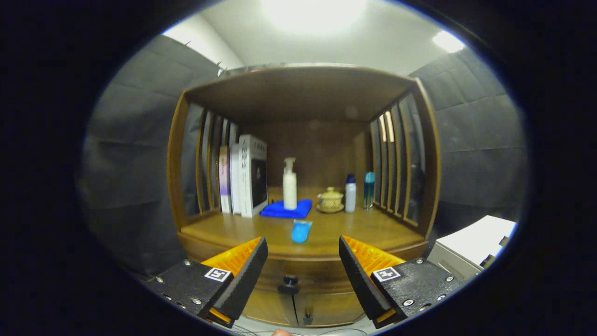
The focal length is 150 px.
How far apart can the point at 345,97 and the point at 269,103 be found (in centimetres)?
20.4

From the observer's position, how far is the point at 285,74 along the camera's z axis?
234mm

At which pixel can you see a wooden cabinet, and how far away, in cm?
(303, 261), 21.1 cm

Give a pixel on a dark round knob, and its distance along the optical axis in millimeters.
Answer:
(289, 281), 205 millimeters

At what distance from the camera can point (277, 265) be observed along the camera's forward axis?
215mm

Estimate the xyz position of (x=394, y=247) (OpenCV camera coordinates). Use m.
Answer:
(0.169, 0.154, 0.212)

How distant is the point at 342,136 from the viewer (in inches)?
21.83

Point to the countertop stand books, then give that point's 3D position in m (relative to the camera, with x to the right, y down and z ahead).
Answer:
[245,175], at (-0.159, 0.003, 0.405)

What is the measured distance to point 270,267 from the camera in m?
0.216

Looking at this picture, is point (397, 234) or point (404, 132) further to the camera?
point (404, 132)

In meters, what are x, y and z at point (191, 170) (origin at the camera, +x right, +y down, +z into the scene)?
(-0.673, -0.025, 0.757)

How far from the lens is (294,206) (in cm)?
46.8

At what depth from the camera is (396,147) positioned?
34.9cm

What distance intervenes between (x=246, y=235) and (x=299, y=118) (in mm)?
463

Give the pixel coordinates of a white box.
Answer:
[475,242]

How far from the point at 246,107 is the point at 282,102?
10.9cm

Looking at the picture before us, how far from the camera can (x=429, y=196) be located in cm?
21.2

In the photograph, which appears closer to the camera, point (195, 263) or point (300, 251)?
point (195, 263)

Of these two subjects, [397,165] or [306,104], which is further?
[306,104]

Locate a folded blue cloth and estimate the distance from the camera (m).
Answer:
(286, 209), 0.434 m

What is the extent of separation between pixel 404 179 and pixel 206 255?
0.498 metres

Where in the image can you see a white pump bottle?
[289, 184]

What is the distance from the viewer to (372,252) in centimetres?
9.9
